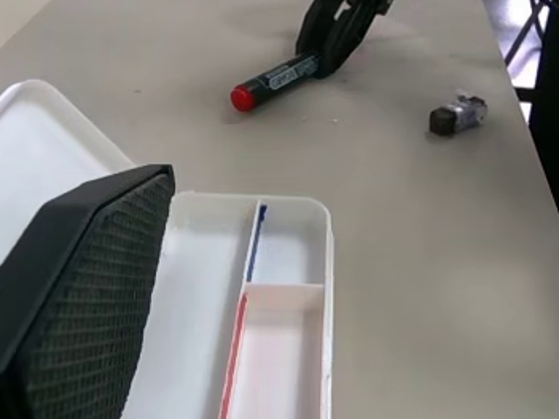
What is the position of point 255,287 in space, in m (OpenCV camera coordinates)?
(-0.010, 0.035, 0.294)

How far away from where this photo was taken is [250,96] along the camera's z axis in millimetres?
416

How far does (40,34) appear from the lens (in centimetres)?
53.6

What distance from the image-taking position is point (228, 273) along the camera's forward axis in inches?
12.30

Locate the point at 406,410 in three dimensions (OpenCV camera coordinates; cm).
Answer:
(5.2, 8.1, 25.5)

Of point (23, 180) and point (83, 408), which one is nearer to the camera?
point (83, 408)

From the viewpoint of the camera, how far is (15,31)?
542 mm

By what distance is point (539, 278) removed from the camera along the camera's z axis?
1.013 ft

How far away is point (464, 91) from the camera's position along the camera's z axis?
447mm

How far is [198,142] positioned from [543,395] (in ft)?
0.811

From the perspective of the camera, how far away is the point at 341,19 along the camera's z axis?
0.450 m

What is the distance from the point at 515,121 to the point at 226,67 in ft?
0.717

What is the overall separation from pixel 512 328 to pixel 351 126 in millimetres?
179

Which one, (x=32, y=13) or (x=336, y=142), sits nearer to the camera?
(x=336, y=142)

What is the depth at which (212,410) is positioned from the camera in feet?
0.845

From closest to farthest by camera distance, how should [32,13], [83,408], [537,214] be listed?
[83,408]
[537,214]
[32,13]

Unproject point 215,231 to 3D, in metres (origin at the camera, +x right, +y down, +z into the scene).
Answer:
(-0.032, 0.011, 0.334)

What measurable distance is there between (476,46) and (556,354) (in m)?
0.309

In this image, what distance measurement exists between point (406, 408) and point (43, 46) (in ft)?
1.360

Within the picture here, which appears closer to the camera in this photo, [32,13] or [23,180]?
[23,180]

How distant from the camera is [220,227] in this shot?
1.102ft

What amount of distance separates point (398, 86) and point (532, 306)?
8.36 inches

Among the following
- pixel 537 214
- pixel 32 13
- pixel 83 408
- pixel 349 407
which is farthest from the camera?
pixel 32 13
